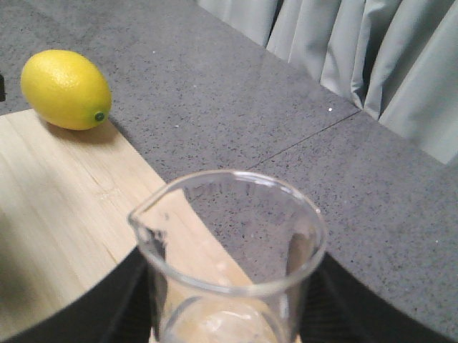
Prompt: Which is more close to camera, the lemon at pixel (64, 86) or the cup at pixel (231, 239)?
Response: The cup

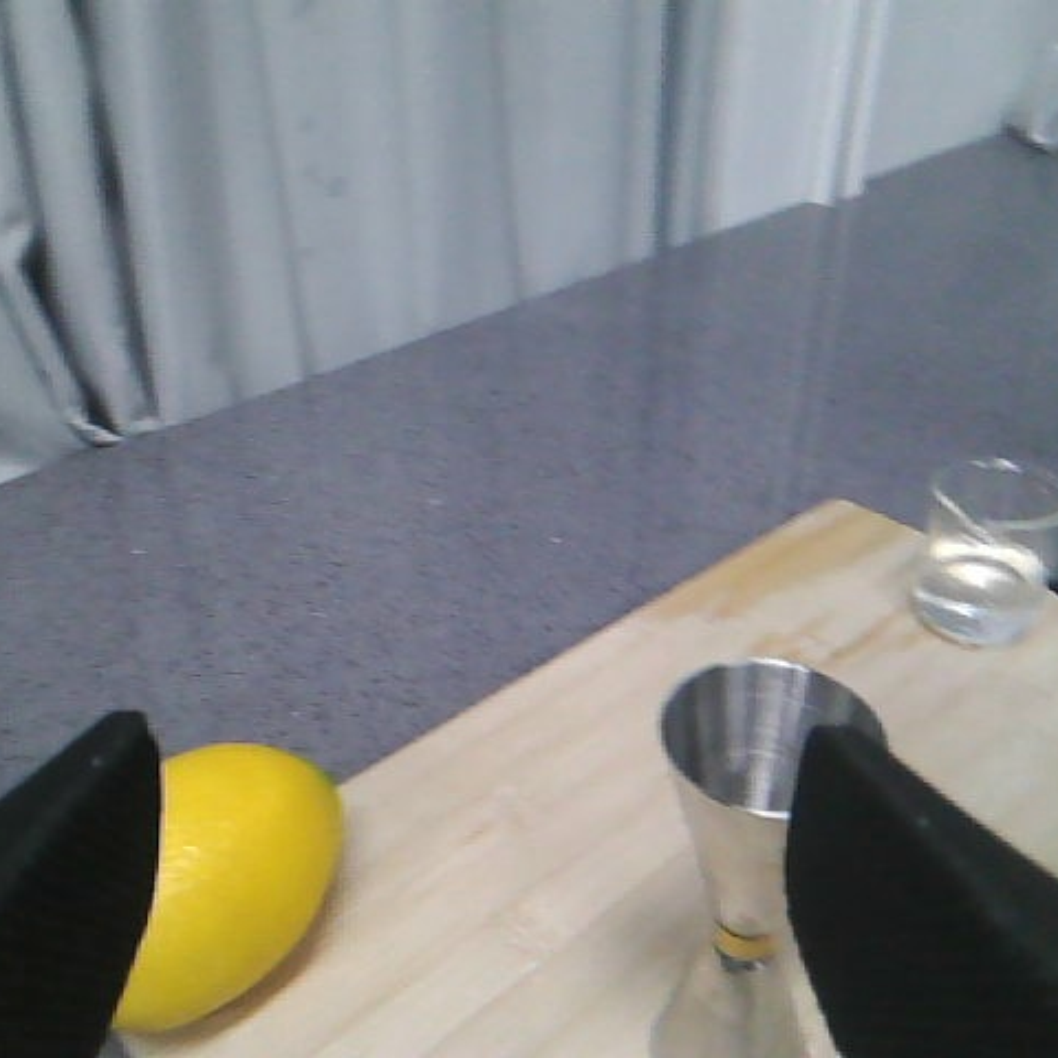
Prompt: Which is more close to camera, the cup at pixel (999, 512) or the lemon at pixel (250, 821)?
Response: The lemon

